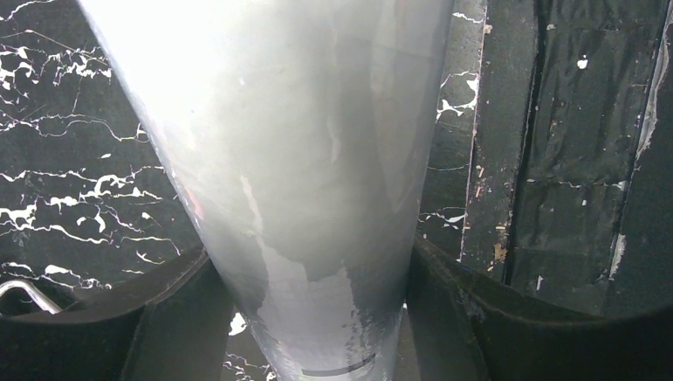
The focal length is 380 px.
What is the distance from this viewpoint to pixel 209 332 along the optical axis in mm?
108

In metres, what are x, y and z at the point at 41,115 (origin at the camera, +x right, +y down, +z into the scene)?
(-0.253, -0.064, 0.313)

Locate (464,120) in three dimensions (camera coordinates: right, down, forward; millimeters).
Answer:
(86, -47, 257)

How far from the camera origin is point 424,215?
10.84 inches

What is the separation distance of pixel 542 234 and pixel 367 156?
0.809 feet

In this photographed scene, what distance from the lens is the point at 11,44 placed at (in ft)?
0.995

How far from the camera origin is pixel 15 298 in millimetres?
347

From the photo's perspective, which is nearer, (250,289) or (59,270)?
(250,289)

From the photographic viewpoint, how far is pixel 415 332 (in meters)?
0.127

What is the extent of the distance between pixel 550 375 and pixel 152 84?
75mm

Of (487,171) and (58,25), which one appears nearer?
(487,171)

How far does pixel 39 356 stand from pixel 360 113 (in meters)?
0.057

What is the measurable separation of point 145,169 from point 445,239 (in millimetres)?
245

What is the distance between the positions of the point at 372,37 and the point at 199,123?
3.1 cm

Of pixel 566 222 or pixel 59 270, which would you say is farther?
pixel 59 270

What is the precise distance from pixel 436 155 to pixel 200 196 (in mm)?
214

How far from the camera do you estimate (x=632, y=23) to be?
22.9 centimetres

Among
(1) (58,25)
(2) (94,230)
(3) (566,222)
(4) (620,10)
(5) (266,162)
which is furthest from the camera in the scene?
(2) (94,230)

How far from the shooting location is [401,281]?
11.1 centimetres

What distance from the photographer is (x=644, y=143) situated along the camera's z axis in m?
0.241

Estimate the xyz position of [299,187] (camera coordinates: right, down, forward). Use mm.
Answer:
(-7, -1, 68)

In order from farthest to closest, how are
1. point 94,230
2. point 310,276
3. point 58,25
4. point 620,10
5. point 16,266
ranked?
1. point 16,266
2. point 94,230
3. point 58,25
4. point 620,10
5. point 310,276

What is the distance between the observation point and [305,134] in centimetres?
6.2
